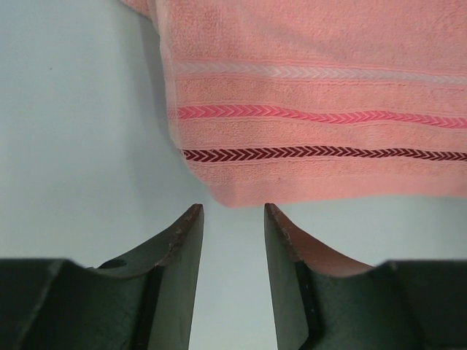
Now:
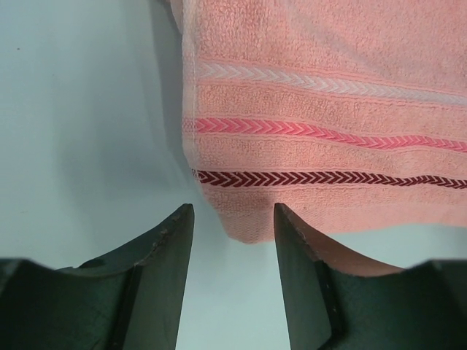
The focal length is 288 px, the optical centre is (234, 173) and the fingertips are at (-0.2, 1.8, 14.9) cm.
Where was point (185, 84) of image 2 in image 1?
[166, 80]
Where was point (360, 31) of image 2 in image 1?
[315, 23]
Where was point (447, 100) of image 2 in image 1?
[405, 77]
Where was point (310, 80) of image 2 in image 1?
[265, 69]
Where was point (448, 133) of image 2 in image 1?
[409, 107]
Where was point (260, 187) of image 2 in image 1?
[236, 162]
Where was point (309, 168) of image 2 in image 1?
[280, 143]
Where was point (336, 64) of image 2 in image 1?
[286, 54]
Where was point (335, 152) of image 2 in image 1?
[302, 129]
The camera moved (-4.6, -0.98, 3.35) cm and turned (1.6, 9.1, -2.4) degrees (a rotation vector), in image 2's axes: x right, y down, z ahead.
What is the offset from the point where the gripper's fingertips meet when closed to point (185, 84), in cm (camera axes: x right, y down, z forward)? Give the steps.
In image 1: (166, 80)
Lens distortion: small
Without the rotation = (166, 80) rotated by (-1.6, -9.1, 2.4) degrees = (120, 80)
Parallax in x = 120 - 185 = -65 px
Pixels from centre = 120 - 234 = -114 px
Depth = (focal length × move right - pixels from centre × move ahead) / parallax = (288 × (-4.6) - (-114) × 3.35) / (-65) = (-1324.8 - (-381.9)) / (-65) = -942.9 / (-65) = 14.5 cm
Right of the camera = (x - centre x) × depth / focal length = (185 - 234) × 14.5 / 288 = -2.5 cm
Down from the camera = (y - centre y) × depth / focal length = (84 - 173) × 14.5 / 288 = -4.5 cm
Offset = (right, down, depth) - fingertips = (-2.5, -4.5, 14.5) - (-0.2, 1.8, 14.9) = (-2.3, -6.3, -0.4) cm
Between the fingers? no
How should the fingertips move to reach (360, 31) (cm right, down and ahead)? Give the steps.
In image 1: (315, 23)
Lens distortion: small
Without the rotation = (315, 23) rotated by (-1.6, -9.1, 2.4) degrees = (272, 40)
Parallax in x = 272 - 360 = -88 px
Pixels from centre = 272 - 234 = 38 px
Depth = (focal length × move right - pixels from centre × move ahead) / parallax = (288 × (-4.6) - 38 × 3.35) / (-88) = (-1324.8 - 127.3) / (-88) = -1452.1 / (-88) = 16.5 cm
Right of the camera = (x - centre x) × depth / focal length = (360 - 234) × 16.5 / 288 = 7.2 cm
Down from the camera = (y - centre y) × depth / focal length = (31 - 173) × 16.5 / 288 = -8.1 cm
Offset = (right, down, depth) - fingertips = (7.2, -8.1, 16.5) - (-0.2, 1.8, 14.9) = (7.4, -9.9, 1.6) cm
Between the fingers? no
